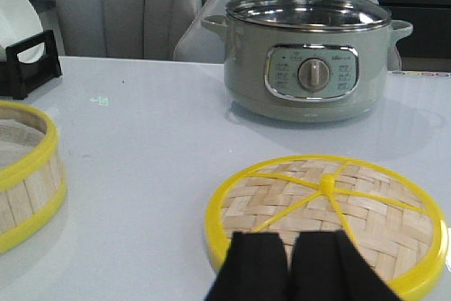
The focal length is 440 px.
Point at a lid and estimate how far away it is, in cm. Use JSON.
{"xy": [327, 208], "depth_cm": 38.1}
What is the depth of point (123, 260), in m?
0.371
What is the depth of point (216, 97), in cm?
71.8
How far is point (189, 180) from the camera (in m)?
0.488
